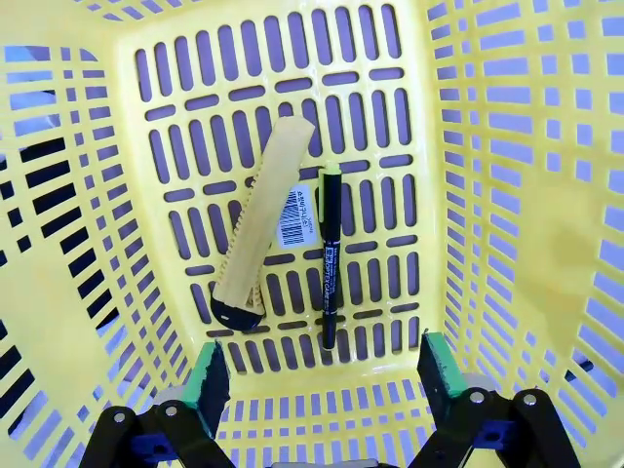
The spot at pixel (59, 88) lies at roughly 13.2cm from the camera.
The depth of the spot at pixel (524, 54) is 10.6cm.
The spot at pixel (351, 121) lies at roughly 20.1cm from the camera.
From where the picture was taken, the spot at pixel (330, 289) is about 22.8cm away.
Seen from the camera, the spot at pixel (363, 425) lies at a depth of 22.8cm.
The spot at pixel (79, 28) is at a depth of 13.5cm.
Looking through the camera, the spot at pixel (497, 59) is about 12.3cm away.
